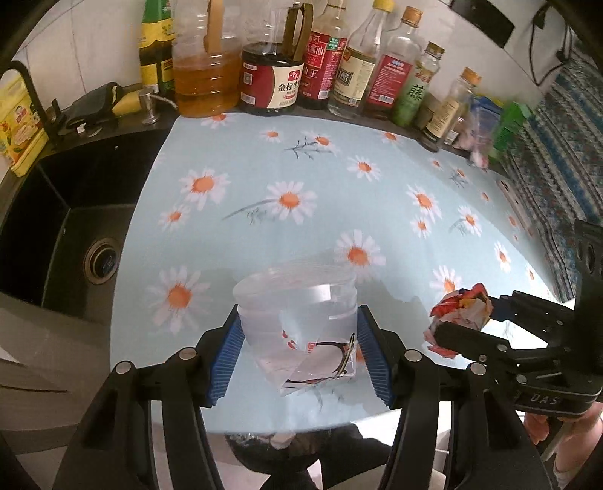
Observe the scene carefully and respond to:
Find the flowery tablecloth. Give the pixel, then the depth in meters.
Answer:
(264, 234), 0.236 meters

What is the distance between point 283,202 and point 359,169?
0.129 metres

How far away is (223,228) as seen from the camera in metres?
0.230

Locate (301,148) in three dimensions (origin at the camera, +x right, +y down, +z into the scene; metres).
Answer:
(-0.001, -0.146, 0.307)

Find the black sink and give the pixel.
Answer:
[75,211]

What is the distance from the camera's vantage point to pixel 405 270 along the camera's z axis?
9.75 inches

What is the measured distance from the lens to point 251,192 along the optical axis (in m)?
0.257

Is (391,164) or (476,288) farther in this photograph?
(391,164)

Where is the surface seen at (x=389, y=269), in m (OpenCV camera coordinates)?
(0.095, 0.020, 0.244)

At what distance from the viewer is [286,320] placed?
0.086 metres

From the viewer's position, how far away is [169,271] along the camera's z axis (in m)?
0.198

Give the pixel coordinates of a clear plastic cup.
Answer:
[298,313]

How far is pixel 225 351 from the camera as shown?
81 mm

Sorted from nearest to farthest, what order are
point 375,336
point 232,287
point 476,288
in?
point 375,336
point 476,288
point 232,287

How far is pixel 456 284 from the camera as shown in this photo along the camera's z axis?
0.254m

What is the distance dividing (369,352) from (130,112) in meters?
0.518

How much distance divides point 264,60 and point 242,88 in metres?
0.067

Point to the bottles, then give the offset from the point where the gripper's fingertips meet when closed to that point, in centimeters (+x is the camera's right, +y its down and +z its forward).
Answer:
(328, 72), offset (4.2, -32.9, 16.6)

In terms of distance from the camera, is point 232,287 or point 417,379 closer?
point 417,379

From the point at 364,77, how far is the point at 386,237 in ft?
0.857

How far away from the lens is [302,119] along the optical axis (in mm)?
344
